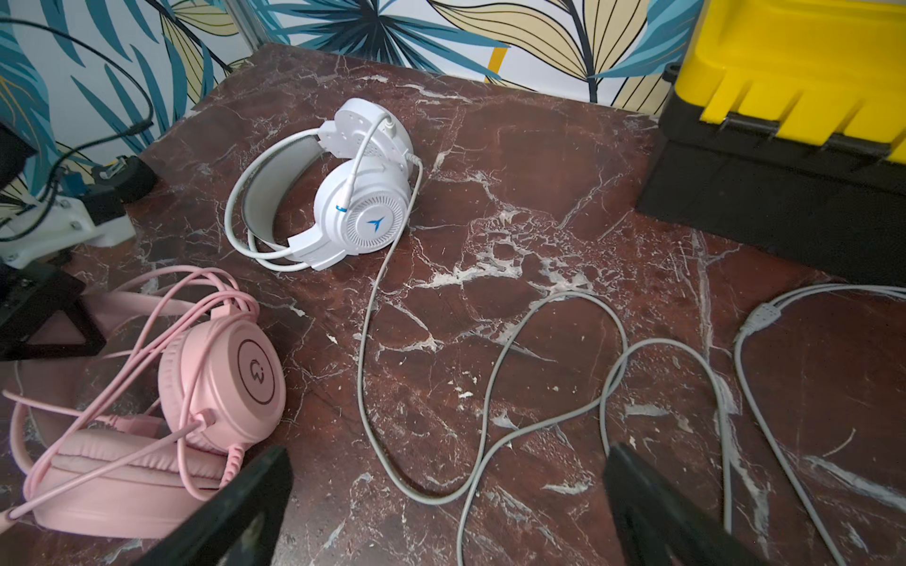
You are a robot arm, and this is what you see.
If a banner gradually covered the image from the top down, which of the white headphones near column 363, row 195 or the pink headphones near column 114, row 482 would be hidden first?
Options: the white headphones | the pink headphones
the white headphones
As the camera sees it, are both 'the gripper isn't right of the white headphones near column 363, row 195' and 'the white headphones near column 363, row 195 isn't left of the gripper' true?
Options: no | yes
no
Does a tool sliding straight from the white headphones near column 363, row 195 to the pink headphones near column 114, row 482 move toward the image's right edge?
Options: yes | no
no
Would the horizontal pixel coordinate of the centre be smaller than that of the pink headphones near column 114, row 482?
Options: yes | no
no
